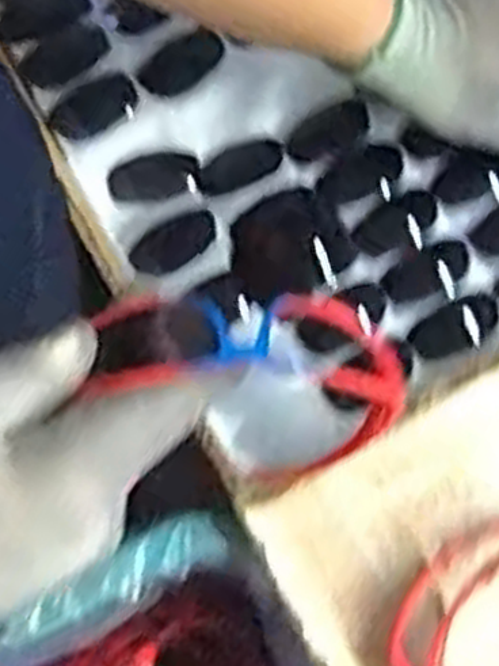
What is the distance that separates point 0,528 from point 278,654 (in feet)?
1.375

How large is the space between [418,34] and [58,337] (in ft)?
0.860

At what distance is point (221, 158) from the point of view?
0.653m

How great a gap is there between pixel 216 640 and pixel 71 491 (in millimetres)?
547

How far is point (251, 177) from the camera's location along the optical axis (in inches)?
25.62

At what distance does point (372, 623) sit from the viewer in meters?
0.623

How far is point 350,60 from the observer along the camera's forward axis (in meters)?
0.521

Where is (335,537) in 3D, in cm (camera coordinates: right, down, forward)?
(5.0, 11.7, 63.6)

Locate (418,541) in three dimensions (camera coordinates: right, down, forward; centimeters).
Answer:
(9.7, 11.8, 62.7)

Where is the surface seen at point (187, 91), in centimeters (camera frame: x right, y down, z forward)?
(-3.8, -14.8, 65.1)

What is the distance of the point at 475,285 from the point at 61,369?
33.5 cm

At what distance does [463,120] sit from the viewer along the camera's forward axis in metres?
0.545

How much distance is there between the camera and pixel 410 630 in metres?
0.618

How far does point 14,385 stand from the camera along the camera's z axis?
35.2 centimetres

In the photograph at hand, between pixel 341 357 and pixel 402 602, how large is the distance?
141 mm

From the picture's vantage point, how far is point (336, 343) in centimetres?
61.1

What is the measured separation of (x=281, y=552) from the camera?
638 millimetres
